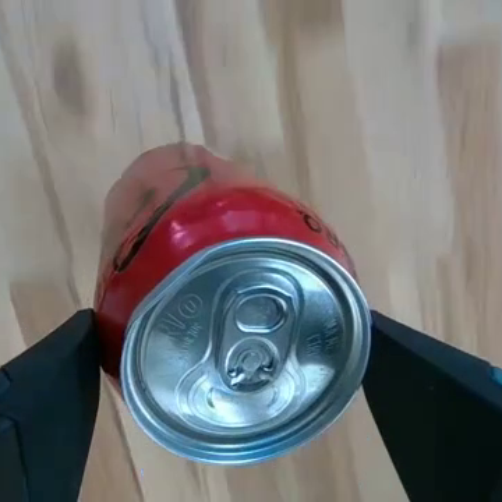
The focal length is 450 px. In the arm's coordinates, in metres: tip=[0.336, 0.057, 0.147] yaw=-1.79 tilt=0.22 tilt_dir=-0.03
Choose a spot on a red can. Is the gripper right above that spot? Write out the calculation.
Red can: at (202, 225)
Spot straight below the gripper: (241, 329)
Gap right in the image ≈ -0.008 m
Gap up in the image ≈ 0.027 m
Image right, in the arm's axes = (cos(yaw), sin(yaw)) = (cos(-1.79), sin(-1.79)) = (-0.217, -0.976)
Image up, in the arm's axes = (-sin(yaw), cos(yaw)) = (0.976, -0.217)
Move = gap right × image right + gap up × image up = -0.008 × (-0.217, -0.976) + 0.027 × (0.976, -0.217) = (0.028, 0.002) m
New position = tip + move = (0.336, 0.057) + (0.028, 0.002) = (0.364, 0.059) m
Length of the move = √(0.028² + 0.002²) = 0.028 m
Lined up (within 0.02 m)? 0.028 ≥ 0.02, so no
